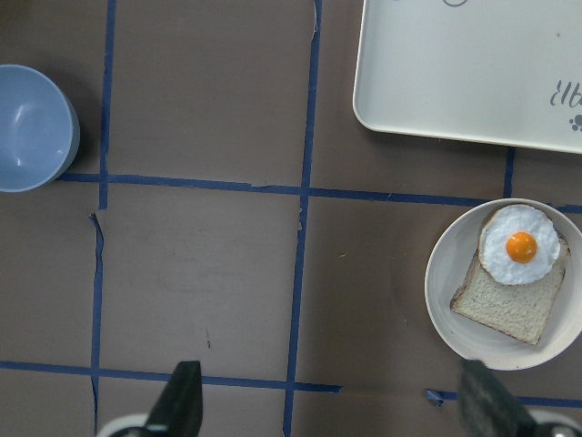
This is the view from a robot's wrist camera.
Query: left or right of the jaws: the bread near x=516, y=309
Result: Right.
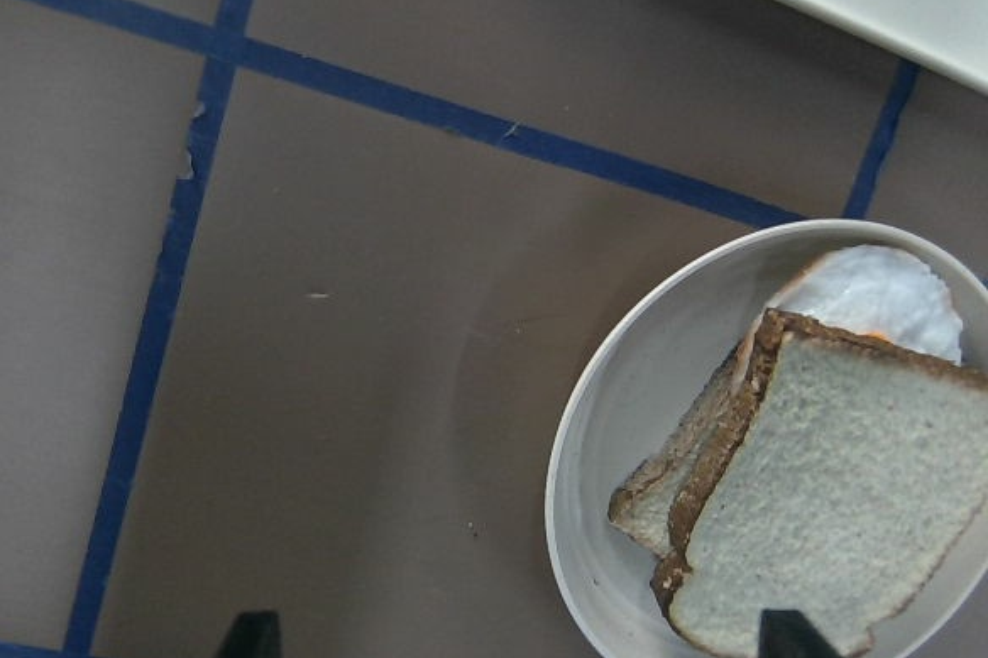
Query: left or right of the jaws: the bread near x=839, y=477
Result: Right.
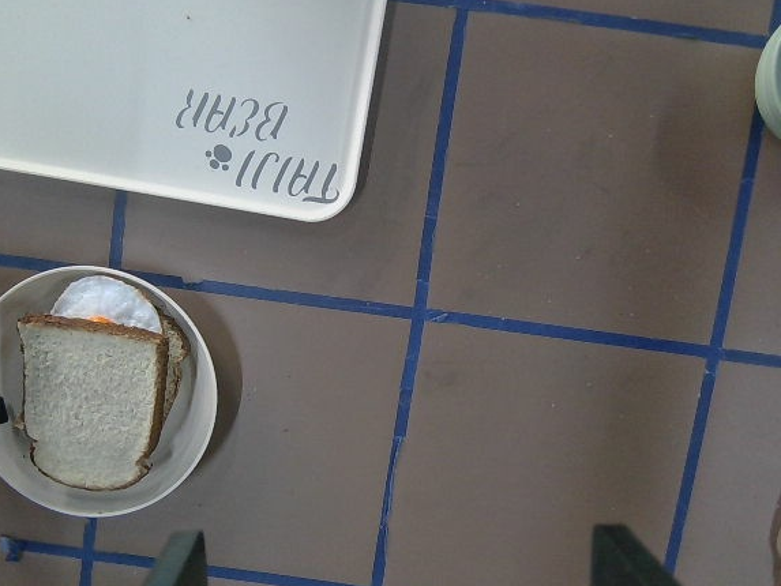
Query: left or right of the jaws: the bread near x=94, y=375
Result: Left.
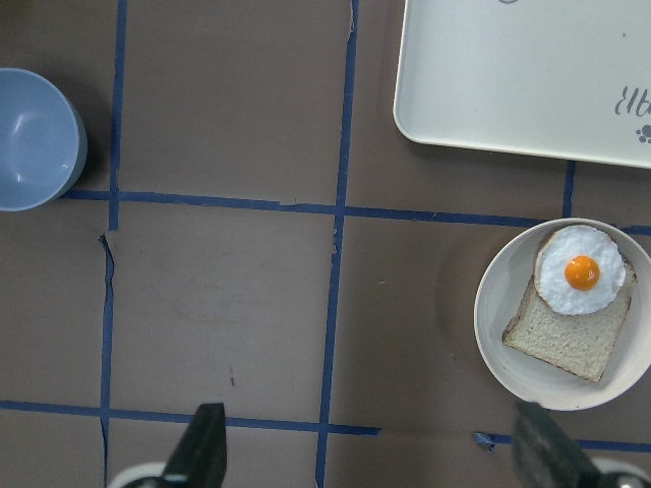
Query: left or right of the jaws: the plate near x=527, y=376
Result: Right.
